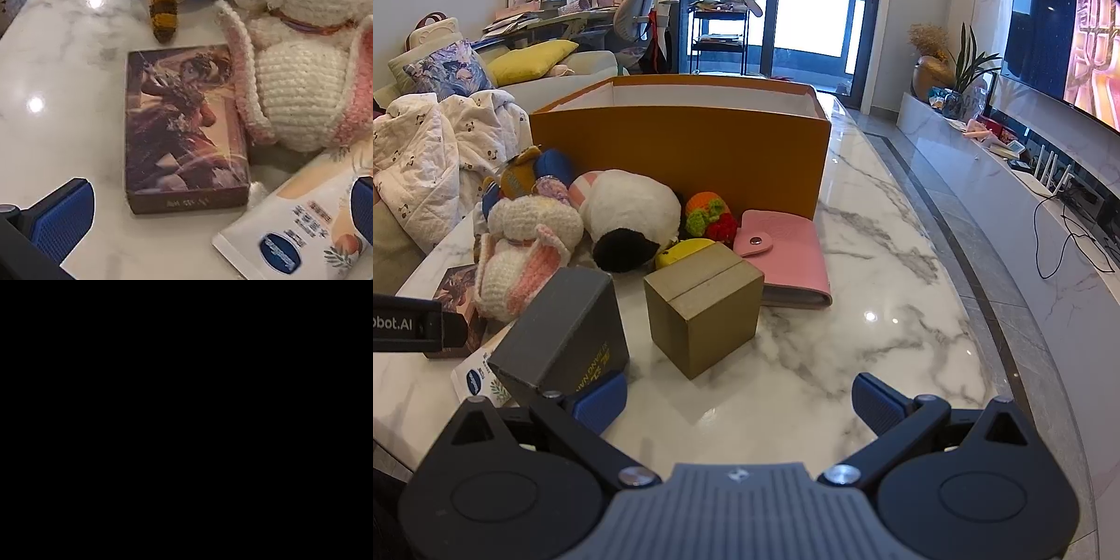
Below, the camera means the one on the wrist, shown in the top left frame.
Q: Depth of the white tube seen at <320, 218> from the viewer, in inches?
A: 7.9 inches.
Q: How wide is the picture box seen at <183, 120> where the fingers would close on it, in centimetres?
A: 5.7 centimetres.
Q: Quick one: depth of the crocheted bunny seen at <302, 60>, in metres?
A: 0.215 metres.
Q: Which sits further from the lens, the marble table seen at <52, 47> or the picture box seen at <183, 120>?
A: The marble table.
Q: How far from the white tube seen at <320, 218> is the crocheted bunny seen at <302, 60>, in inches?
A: 3.0 inches.
